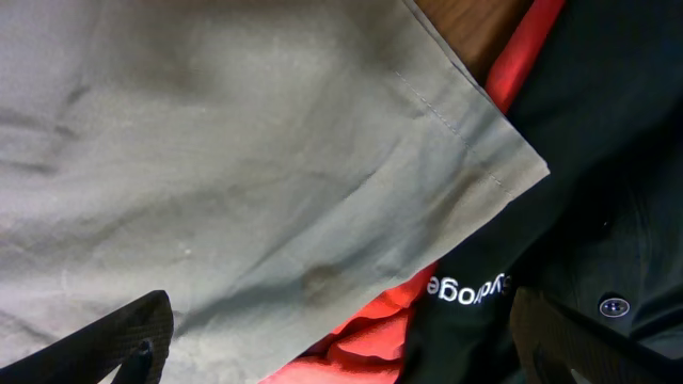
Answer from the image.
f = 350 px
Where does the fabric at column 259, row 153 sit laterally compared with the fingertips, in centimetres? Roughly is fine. 4 to the left
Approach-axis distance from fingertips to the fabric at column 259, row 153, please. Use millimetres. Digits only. 94
